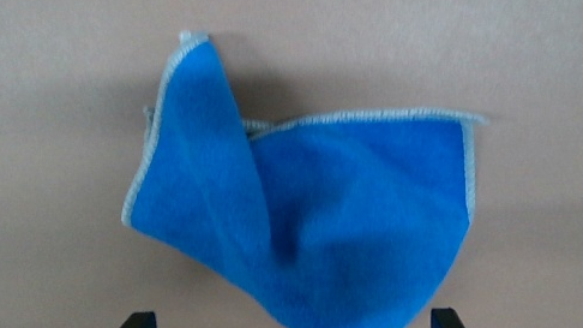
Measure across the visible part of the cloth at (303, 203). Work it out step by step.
Physical size ~ 17.9 cm
Opposite edges: (143, 155), (457, 250)
Apparent size = sqrt((457 - 143)**2 + (250 - 155)**2) = 328 px
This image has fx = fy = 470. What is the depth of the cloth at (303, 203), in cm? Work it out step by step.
Distance = focal length * physical size / apparent size = 470 * 17.9 / 328 = 25.6 cm
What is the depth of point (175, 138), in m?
0.240
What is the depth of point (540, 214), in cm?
26.3
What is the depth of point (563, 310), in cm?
27.3
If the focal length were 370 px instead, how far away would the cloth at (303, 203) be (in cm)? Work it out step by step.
Distance = focal length * physical size / apparent size = 370 * 17.9 / 328 = 20.2 cm
